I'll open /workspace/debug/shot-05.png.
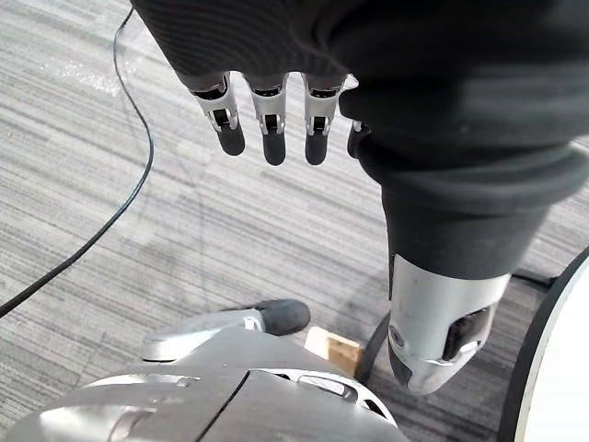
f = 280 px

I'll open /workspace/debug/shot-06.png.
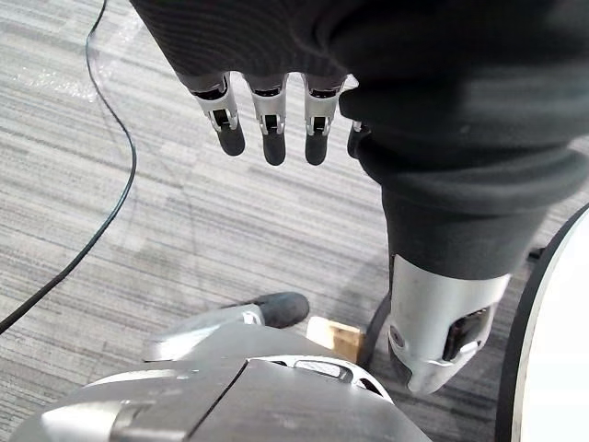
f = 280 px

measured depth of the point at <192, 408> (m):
0.074
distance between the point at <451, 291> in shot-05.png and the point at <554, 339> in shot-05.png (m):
0.140
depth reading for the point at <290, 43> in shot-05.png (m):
0.070
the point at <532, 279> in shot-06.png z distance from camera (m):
0.171
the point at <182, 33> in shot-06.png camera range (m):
0.073
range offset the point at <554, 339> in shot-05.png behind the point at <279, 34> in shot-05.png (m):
0.084
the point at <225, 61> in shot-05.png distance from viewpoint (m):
0.079
